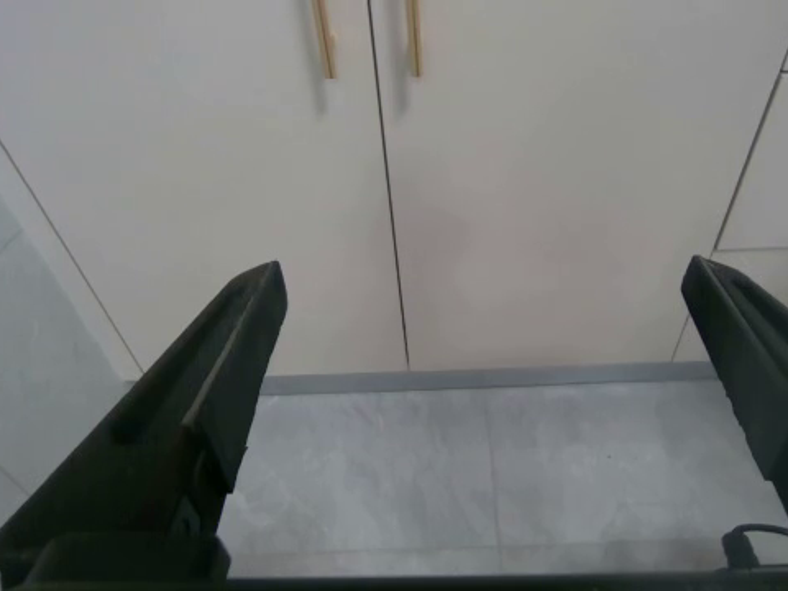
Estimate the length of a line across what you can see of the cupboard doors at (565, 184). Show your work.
Actual size ~ 41.5 cm
Edge pixels: (391, 184), (734, 184)
Apparent size = 734 - 391 = 343 px
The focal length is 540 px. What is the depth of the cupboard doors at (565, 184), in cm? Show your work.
Distance from the camera = focal length * actual size / apparent size = 540 * 41.5 / 343 = 65.3 cm
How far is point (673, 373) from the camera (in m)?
0.96
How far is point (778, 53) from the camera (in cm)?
54.3
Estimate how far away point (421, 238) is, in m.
0.68
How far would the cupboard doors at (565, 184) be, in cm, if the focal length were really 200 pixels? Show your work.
Distance from the camera = focal length * actual size / apparent size = 200 * 41.5 / 343 = 24.2 cm
